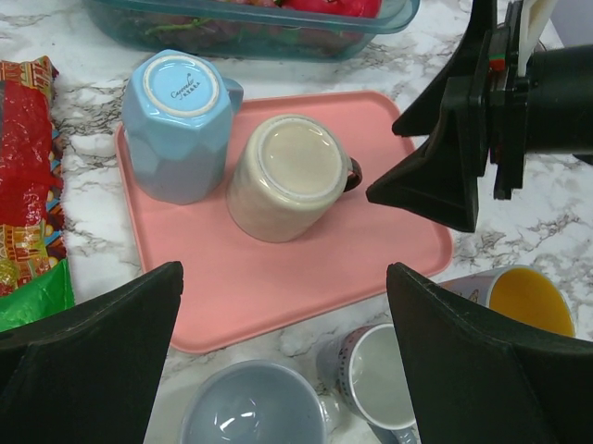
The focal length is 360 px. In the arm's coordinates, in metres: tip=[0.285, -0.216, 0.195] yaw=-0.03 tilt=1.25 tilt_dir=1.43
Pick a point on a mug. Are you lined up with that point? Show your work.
Mug: pixel (180, 105)
Going straight down, the gripper lands at: (223, 317)
Offset right in the picture: about -0.053 m
Offset up in the picture: about 0.118 m
Picture right, in the arm's axes = (cos(yaw), sin(yaw)) = (cos(-0.03), sin(-0.03)) = (1.000, -0.030)
Picture up, in the arm's axes = (-sin(yaw), cos(yaw)) = (0.030, 1.000)
Move = offset right * picture right + offset up * picture up = -0.053 * (1.000, -0.030) + 0.118 * (0.030, 1.000) = (-0.049, 0.120) m
Target = tip + move = (0.285, -0.216) + (-0.049, 0.120) = (0.236, -0.096) m
Distance to move = sqrt((-0.049)^2 + 0.120^2) = 0.130 m
Lined up (within 0.02 m)? 0.130 >= 0.02, so no
